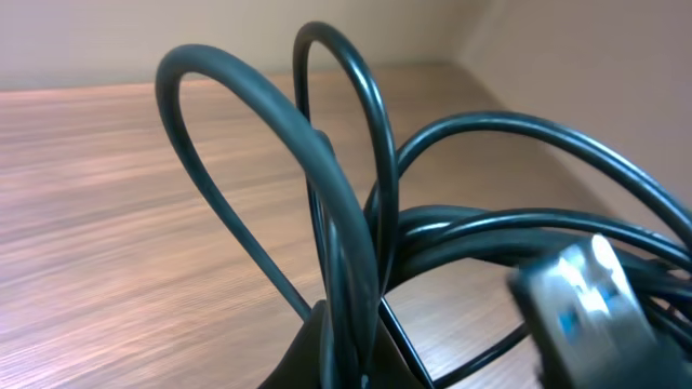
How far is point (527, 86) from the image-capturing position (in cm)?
78.2

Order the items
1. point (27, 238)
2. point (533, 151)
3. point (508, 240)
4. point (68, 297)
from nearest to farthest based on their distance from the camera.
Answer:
point (508, 240) → point (68, 297) → point (27, 238) → point (533, 151)

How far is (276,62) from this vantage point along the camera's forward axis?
637 mm

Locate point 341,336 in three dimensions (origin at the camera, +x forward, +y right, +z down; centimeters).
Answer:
(7.7, -0.1, 3.1)

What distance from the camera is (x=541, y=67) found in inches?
29.44

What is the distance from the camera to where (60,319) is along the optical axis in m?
0.318

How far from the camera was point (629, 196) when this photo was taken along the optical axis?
666mm

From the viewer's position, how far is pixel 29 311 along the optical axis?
315 millimetres

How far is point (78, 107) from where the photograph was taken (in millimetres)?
468

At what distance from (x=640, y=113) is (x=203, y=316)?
777 millimetres

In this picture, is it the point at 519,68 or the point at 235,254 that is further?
the point at 519,68

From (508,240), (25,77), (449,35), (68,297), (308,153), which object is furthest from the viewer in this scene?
(449,35)

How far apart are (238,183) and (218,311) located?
175 mm

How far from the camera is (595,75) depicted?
66.7 cm

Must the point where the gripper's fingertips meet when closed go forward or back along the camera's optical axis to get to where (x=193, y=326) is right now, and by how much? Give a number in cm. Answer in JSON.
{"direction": "forward", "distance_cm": 25.2}

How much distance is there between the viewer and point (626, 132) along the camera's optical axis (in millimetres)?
648

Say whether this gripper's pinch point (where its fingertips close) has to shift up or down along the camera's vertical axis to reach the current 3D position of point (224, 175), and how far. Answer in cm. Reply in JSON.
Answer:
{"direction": "up", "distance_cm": 6.0}

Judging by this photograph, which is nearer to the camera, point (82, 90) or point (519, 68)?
point (82, 90)

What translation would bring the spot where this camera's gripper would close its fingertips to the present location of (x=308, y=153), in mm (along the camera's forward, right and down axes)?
(-31, -6, -41)

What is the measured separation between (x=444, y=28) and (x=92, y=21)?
66.0cm

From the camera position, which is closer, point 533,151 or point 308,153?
point 308,153

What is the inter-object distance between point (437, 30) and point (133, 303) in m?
0.762

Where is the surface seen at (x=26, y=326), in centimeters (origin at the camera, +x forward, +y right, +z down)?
(30.8, -28.4, 11.7)

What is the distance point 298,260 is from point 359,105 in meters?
0.352

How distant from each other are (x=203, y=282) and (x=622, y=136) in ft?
2.487

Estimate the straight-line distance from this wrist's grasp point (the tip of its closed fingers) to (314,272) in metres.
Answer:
0.333

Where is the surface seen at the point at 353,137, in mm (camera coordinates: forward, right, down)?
(598, 11, -98)
